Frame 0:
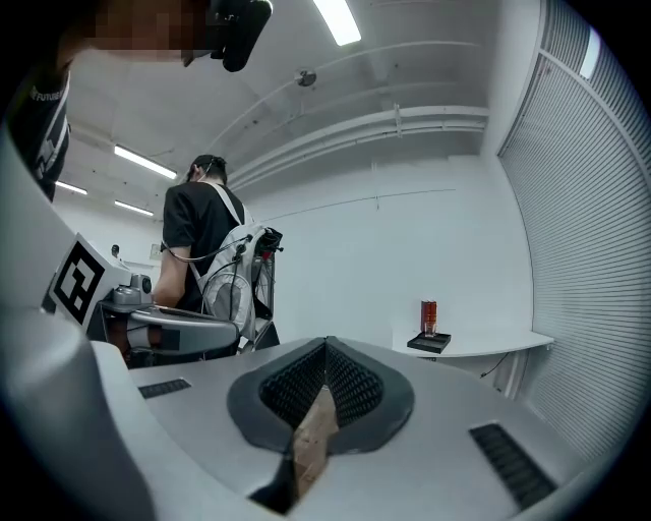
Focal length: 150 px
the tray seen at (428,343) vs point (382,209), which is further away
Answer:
Point (382,209)
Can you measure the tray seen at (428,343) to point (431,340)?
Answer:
Roughly 0.08 m
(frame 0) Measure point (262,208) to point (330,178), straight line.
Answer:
Roughly 1.20 m
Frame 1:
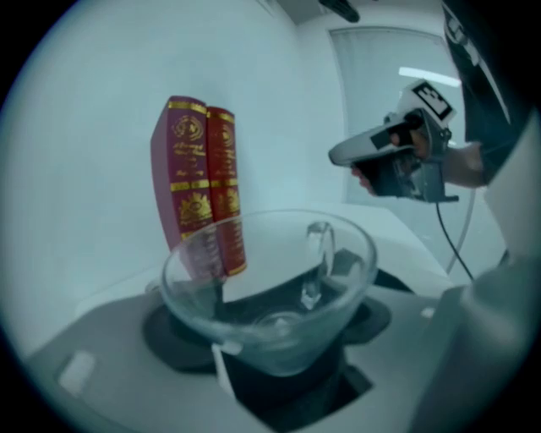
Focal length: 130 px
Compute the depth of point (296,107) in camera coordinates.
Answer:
Roughly 0.64 m
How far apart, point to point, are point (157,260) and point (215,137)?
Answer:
Roughly 0.29 m
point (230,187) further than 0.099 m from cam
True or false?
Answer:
True
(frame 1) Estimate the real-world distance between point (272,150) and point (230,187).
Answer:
Roughly 0.43 m
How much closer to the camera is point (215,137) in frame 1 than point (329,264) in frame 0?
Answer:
1.56 m
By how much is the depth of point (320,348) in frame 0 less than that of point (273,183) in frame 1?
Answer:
0.48 m
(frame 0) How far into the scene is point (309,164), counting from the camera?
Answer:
Roughly 2.12 m
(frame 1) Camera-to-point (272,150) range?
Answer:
Roughly 0.53 m
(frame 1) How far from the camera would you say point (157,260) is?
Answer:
Roughly 0.23 m
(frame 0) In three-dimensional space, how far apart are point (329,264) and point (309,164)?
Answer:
Roughly 1.59 m
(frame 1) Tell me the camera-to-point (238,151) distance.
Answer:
Roughly 0.39 m
